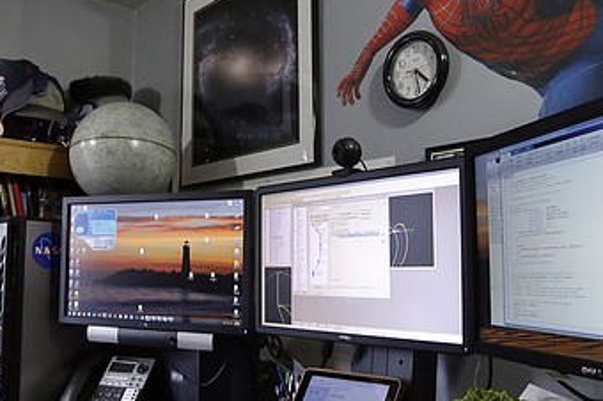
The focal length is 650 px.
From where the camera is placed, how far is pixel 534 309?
101 centimetres

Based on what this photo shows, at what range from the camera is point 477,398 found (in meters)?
1.09

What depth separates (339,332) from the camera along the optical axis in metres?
1.33

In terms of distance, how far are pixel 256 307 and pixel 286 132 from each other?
0.79 metres

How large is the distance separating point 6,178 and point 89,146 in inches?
18.4

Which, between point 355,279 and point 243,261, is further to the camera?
point 243,261

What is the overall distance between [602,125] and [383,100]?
101 cm

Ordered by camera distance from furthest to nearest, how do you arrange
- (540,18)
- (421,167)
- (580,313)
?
(540,18), (421,167), (580,313)

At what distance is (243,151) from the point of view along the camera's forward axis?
7.60 feet

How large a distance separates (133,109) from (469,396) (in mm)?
1613

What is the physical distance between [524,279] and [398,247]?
0.92ft

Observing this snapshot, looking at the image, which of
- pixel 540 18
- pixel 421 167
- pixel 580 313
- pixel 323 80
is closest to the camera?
pixel 580 313

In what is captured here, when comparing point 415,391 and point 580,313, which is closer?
point 580,313

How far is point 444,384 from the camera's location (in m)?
1.25

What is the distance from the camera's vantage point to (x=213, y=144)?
8.09 ft

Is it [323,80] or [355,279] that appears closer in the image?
[355,279]

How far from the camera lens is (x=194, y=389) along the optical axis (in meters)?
1.61

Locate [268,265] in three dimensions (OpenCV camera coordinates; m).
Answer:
(-0.08, 0.15, 1.51)

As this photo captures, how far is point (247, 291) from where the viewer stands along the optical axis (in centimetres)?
154

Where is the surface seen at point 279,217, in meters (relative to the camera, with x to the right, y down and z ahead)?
(-0.05, 0.04, 1.50)

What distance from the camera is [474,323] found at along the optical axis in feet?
3.69

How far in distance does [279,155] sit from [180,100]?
734mm

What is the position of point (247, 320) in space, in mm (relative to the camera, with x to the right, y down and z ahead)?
(-130, 286, 1534)
